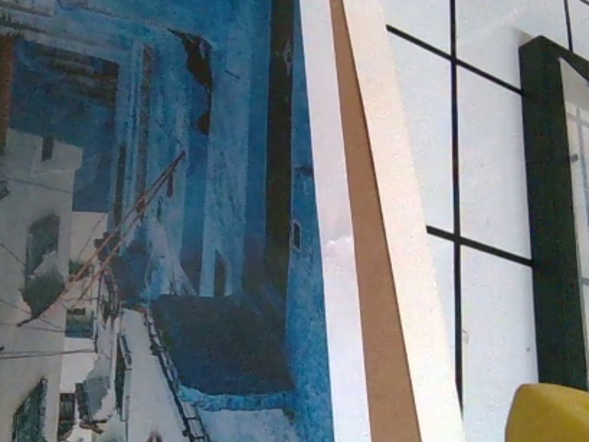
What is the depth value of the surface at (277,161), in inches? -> 8.9 in
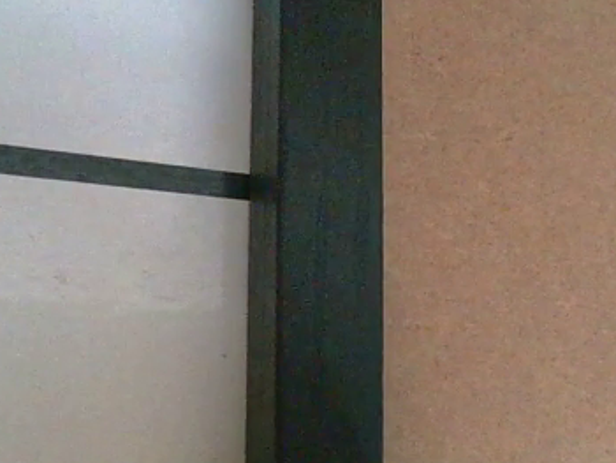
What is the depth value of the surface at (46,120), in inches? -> 3.8 in
